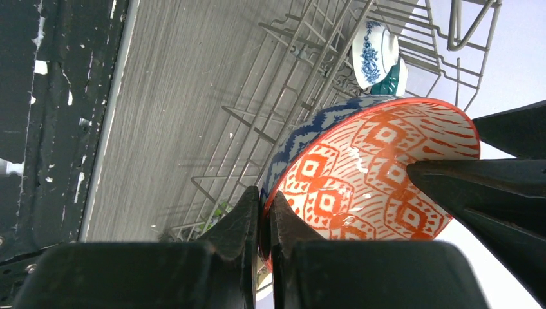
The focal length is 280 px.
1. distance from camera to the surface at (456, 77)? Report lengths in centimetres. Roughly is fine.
That's 71 cm.
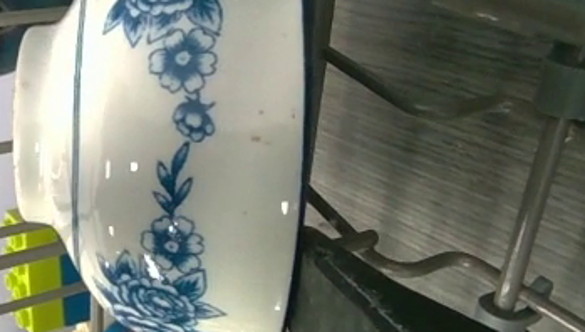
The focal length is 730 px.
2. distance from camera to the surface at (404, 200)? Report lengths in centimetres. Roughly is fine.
That's 24 cm.
